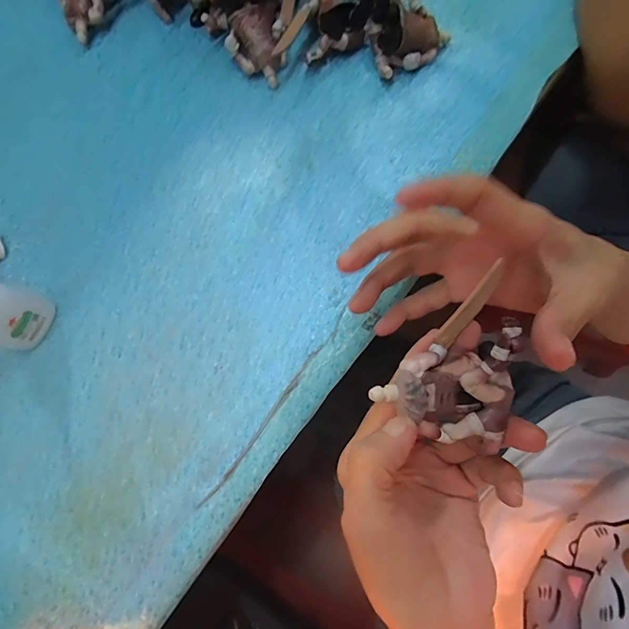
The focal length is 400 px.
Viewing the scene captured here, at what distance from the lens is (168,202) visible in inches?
10.72

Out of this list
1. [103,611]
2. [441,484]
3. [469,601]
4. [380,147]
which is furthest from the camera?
[380,147]

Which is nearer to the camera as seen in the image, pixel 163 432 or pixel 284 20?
pixel 163 432

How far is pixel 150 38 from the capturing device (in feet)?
0.981

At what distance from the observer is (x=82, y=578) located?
226 mm

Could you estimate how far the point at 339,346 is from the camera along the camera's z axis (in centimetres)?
25.0

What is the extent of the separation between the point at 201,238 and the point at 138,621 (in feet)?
0.738

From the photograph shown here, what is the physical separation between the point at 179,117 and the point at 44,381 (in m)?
0.198

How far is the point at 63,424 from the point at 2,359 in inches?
2.29

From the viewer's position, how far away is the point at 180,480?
236 mm

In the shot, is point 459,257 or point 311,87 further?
point 311,87

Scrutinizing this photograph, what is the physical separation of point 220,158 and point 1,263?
0.159 m

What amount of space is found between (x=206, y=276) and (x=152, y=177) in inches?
3.23

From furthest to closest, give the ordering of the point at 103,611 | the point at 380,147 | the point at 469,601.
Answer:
1. the point at 380,147
2. the point at 103,611
3. the point at 469,601

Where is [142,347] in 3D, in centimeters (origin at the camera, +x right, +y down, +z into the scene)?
(-10.8, 2.1, 25.2)

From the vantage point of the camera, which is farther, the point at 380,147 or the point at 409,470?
the point at 380,147

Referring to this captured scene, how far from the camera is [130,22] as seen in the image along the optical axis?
301 mm

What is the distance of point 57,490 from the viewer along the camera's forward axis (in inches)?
9.28

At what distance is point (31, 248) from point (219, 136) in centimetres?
14.7

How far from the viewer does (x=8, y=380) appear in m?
0.249

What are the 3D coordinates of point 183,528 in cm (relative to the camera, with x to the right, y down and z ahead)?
(-7.5, 12.3, 23.0)

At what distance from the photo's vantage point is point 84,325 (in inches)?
10.02

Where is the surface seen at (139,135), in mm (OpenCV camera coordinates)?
(-122, -125, 280)
